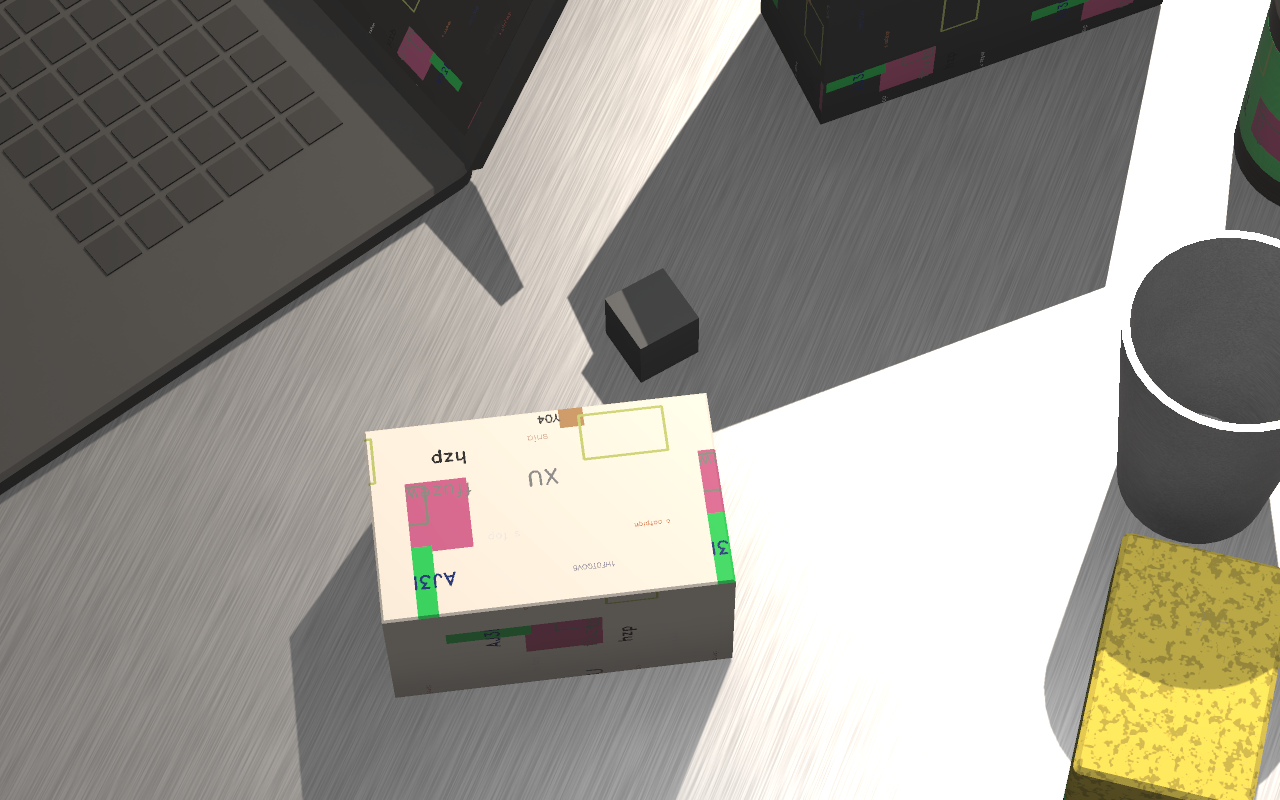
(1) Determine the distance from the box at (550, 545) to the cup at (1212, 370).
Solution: Around 0.259 meters
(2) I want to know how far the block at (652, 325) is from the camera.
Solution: Around 1.192 meters
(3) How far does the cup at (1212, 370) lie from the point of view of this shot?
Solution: Around 1.175 meters
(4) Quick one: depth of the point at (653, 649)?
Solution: Around 1.139 meters
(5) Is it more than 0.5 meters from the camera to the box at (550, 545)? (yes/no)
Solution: Yes
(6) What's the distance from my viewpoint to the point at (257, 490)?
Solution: Around 1.189 meters
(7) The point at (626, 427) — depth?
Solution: Around 1.127 meters
